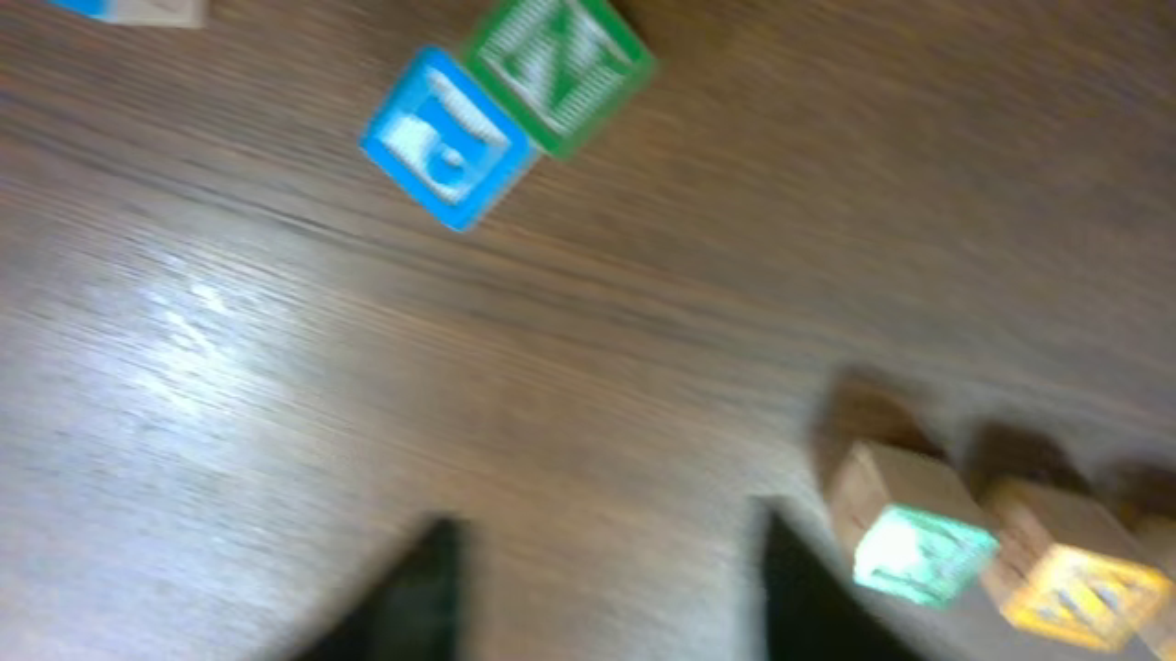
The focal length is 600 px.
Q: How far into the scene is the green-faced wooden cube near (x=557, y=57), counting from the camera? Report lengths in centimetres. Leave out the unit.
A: 12.3
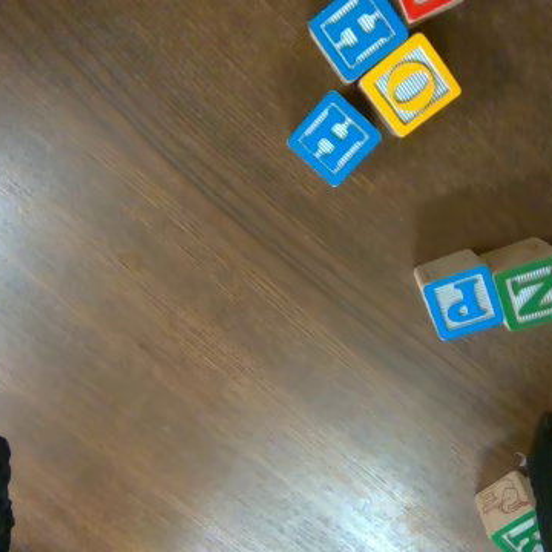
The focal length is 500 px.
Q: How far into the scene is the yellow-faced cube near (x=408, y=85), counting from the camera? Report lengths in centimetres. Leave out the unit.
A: 20.5
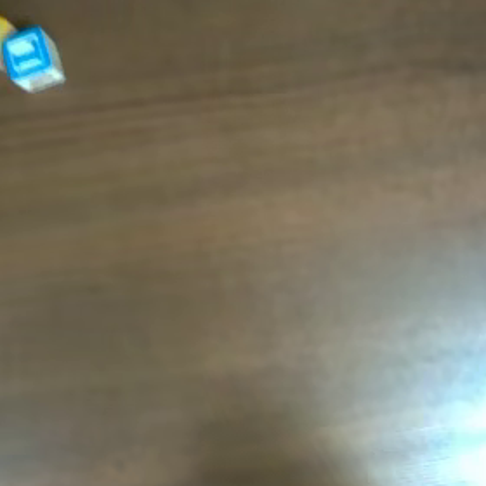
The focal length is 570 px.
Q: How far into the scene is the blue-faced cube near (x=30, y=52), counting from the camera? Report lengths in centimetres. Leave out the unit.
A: 38.3
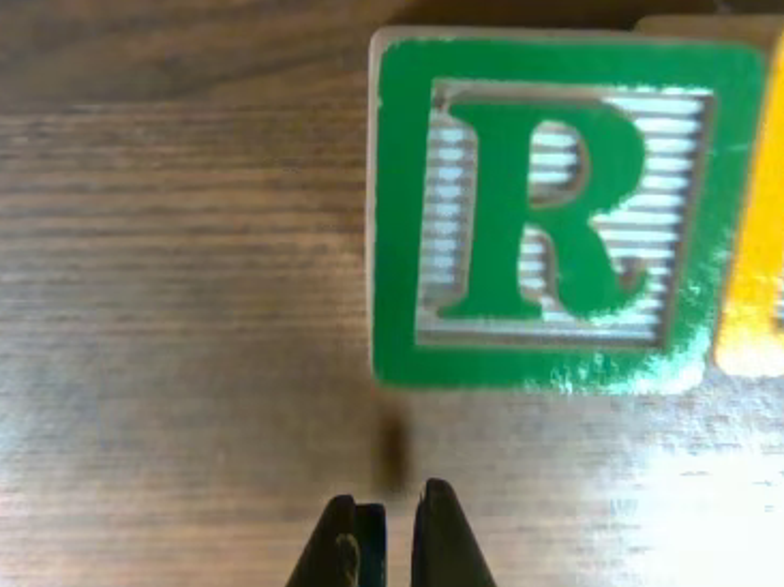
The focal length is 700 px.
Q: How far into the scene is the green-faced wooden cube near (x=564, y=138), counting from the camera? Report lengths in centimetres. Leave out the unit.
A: 5.6
